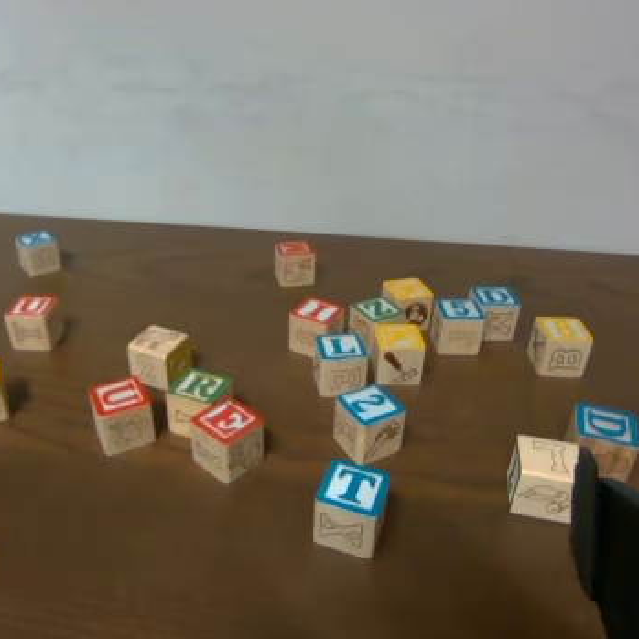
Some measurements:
<question>What width must the gripper clear to close on the plain cube?</question>
<answer>31 mm</answer>
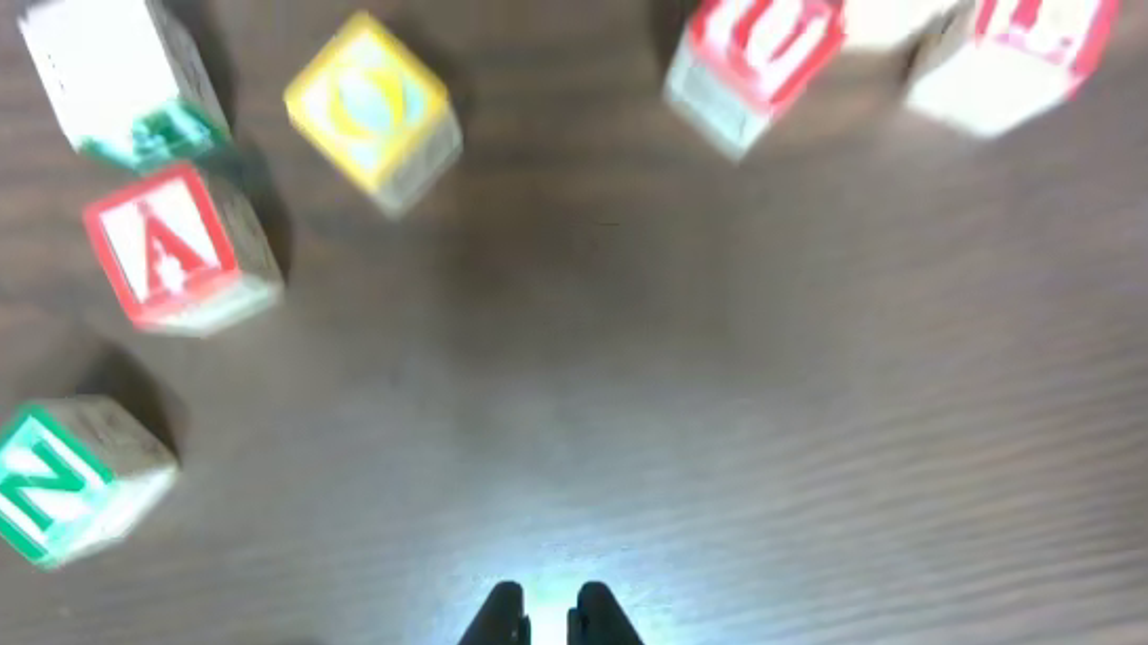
<question>What width must the gripper clear to close on the yellow cube?</question>
<answer>43 mm</answer>
